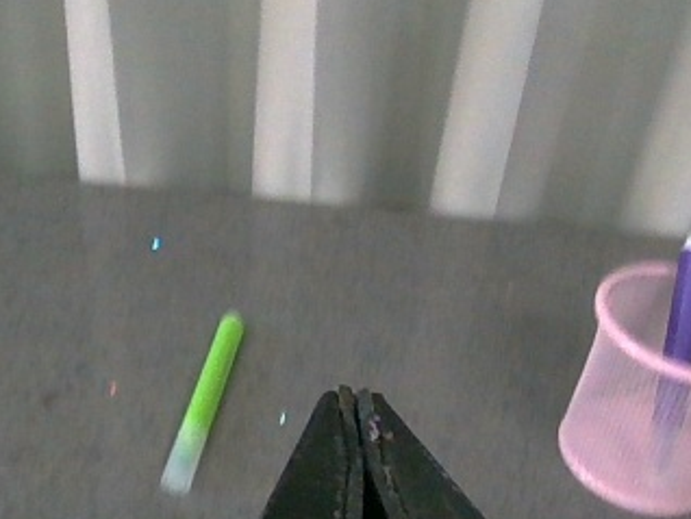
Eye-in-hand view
> Which is further into the scene, pixel x=229, y=368 or pixel x=448, y=148?
It would be pixel x=448, y=148.
> What's the depth to pixel x=681, y=35?
About 650 mm.
> From the camera's point of view, which is nearer: pixel x=55, y=498 or pixel x=370, y=281?
Going with pixel x=55, y=498.
> Camera distance of pixel x=363, y=266?
Looks like 635 mm.
> Depth reading at pixel x=689, y=64?
It's 651 mm away.
> What distance separates pixel x=229, y=368 from pixel x=689, y=64?
They're about 403 mm apart.
